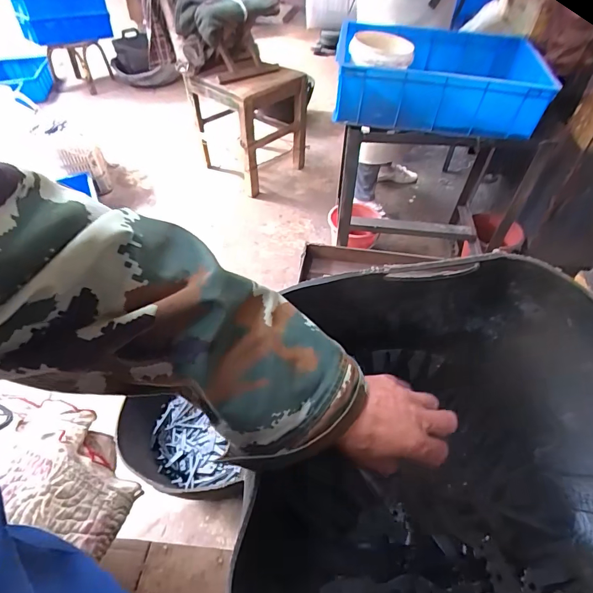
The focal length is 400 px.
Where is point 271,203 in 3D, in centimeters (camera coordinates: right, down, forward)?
(-12.5, -47.3, 203.7)

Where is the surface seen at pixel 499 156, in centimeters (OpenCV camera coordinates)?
(82.7, -56.9, 162.8)

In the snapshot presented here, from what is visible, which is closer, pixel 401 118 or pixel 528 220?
pixel 401 118

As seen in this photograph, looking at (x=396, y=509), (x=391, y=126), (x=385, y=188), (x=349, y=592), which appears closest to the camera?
(x=349, y=592)

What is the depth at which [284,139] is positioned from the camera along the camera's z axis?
2.23 meters

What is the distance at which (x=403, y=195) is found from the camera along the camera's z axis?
6.639ft

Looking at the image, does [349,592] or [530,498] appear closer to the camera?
[349,592]

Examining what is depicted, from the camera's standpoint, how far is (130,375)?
1.009 feet

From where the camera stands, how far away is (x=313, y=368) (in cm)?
32.4

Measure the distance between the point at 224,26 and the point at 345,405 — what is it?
180.2cm

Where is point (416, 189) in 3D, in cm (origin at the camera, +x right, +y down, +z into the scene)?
(62.2, -55.6, 208.4)

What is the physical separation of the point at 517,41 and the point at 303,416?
47.32 inches

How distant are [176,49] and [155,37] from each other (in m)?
0.11

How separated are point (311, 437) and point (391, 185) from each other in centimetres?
191.9

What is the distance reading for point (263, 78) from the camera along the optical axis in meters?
1.82

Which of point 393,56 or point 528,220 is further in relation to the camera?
point 528,220

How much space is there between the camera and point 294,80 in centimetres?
179.5

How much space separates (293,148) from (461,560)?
2170 mm

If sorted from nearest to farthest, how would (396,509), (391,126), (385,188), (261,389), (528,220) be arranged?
(261,389) < (396,509) < (391,126) < (528,220) < (385,188)

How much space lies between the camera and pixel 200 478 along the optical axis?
1.02 meters

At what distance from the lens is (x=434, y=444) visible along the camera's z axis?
380mm

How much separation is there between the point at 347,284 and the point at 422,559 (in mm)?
276

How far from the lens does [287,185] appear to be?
86.31 inches
